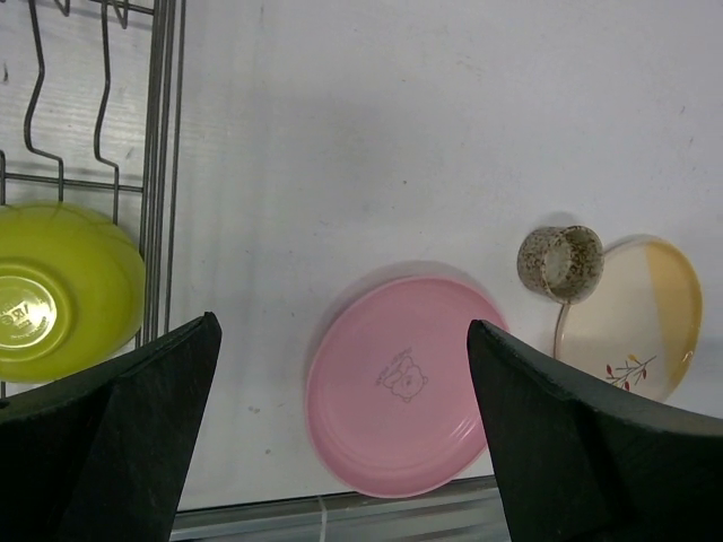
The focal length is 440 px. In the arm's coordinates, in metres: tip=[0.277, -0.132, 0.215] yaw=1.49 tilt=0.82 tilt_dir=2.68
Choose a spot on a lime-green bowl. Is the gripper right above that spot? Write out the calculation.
Lime-green bowl: pixel (71, 270)
Where the gripper would land: (256, 261)
Error right in the picture ≈ -0.107 m
Error up in the picture ≈ 0.006 m (measured parallel to the ground, though from here the point appears below the landing spot)
Picture right, in the arm's axes = (cos(yaw), sin(yaw)) = (cos(1.49), sin(1.49)) = (0.081, 0.997)
Picture up, in the arm's axes = (-sin(yaw), cos(yaw)) = (-0.997, 0.081)
Move = error right × picture right + error up × picture up = -0.107 × (0.081, 0.997) + 0.006 × (-0.997, 0.081) = (-0.015, -0.106) m
Goal = tip + move = (0.277, -0.132) + (-0.015, -0.106) = (0.262, -0.238) m
Distance to move = √((-0.015)² + (-0.106)²) = 0.107 m
Lined up (within 0.02 m)? 0.107 ≥ 0.02, so no
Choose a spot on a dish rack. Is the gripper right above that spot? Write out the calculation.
Dish rack: pixel (133, 191)
Where the gripper would land: (256, 261)
Error right in the picture ≈ -0.081 m
Error up in the picture ≈ 0.052 m
Picture right, in the arm's axes = (cos(yaw), sin(yaw)) = (cos(1.49), sin(1.49)) = (0.081, 0.997)
Picture up, in the arm's axes = (-sin(yaw), cos(yaw)) = (-0.997, 0.081)
Move = error right × picture right + error up × picture up = -0.081 × (0.081, 0.997) + 0.052 × (-0.997, 0.081) = (-0.058, -0.077) m
Goal = tip + move = (0.277, -0.132) + (-0.058, -0.077) = (0.219, -0.209) m
Distance to move = √((-0.058)² + (-0.077)²) = 0.096 m
Lined up (within 0.02 m)? 0.096 ≥ 0.02, so no
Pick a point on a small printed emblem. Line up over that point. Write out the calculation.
Small printed emblem: pixel (402, 377)
Where the gripper would land: (256, 261)
Error right in the picture ≈ 0.125 m
Error up in the picture ≈ -0.107 m
Picture right, in the arm's axes = (cos(yaw), sin(yaw)) = (cos(1.49), sin(1.49)) = (0.081, 0.997)
Picture up, in the arm's axes = (-sin(yaw), cos(yaw)) = (-0.997, 0.081)
Move = error right × picture right + error up × picture up = 0.125 × (0.081, 0.997) + (-0.107) × (-0.997, 0.081) = (0.117, 0.116) m
Goal = tip + move = (0.277, -0.132) + (0.117, 0.116) = (0.394, -0.016) m
Distance to move = √(0.117² + 0.116²) = 0.165 m
Lined up before the move (within 0.02 m)? 0.165 ≥ 0.02, so no
